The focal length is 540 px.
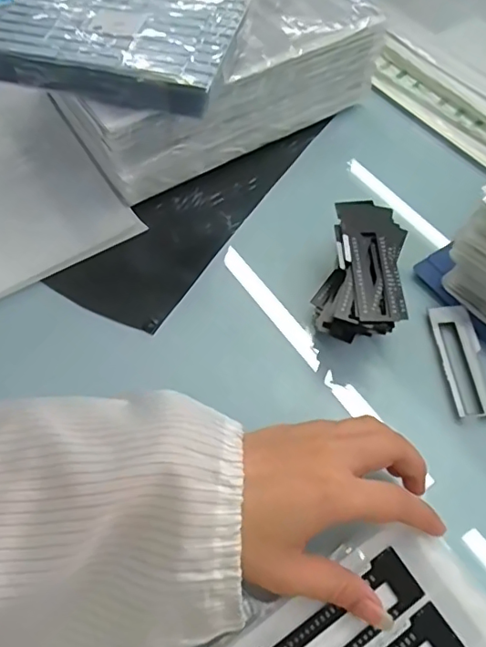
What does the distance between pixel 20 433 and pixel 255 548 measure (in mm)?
139

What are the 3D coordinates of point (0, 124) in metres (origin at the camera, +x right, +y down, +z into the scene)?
(-0.217, -0.178, 0.463)

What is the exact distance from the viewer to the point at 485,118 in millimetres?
494

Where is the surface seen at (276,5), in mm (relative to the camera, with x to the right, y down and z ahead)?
(30, -280, 459)

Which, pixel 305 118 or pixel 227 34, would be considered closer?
pixel 227 34

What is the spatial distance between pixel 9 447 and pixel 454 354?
0.982 feet

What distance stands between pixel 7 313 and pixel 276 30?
32.4 cm

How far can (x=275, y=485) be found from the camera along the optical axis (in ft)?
0.90

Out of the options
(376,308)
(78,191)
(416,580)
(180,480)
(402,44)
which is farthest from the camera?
(402,44)

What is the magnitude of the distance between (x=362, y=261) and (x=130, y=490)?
214 millimetres

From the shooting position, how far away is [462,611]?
30.1cm

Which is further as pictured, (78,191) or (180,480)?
(78,191)

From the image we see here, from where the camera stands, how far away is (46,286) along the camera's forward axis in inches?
16.68

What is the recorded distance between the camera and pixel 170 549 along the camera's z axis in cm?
25.9

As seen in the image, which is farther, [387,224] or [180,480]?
[387,224]

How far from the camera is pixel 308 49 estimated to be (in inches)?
17.03

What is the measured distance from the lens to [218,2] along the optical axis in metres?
0.41

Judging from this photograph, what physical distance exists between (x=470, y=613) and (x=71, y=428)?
23.7 cm

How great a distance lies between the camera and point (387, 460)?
0.30 m

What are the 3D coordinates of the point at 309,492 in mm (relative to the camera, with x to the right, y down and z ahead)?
(33, 84, 272)

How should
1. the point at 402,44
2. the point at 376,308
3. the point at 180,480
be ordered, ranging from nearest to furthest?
the point at 180,480 < the point at 376,308 < the point at 402,44

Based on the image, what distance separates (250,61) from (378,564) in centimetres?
36.9

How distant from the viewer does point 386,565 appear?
0.31 meters
